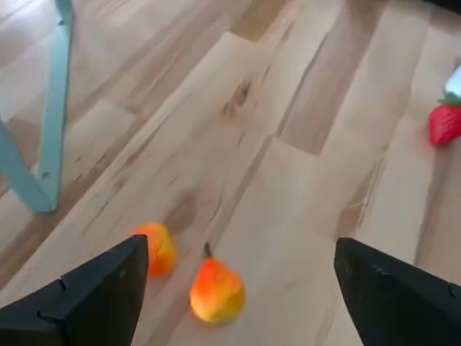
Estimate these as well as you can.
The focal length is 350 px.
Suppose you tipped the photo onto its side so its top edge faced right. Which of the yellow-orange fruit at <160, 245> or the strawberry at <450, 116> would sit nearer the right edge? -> The strawberry.
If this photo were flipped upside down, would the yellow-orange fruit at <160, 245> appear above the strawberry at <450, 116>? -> Yes.
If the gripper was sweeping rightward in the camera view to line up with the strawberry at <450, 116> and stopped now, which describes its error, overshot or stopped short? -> Stopped short.
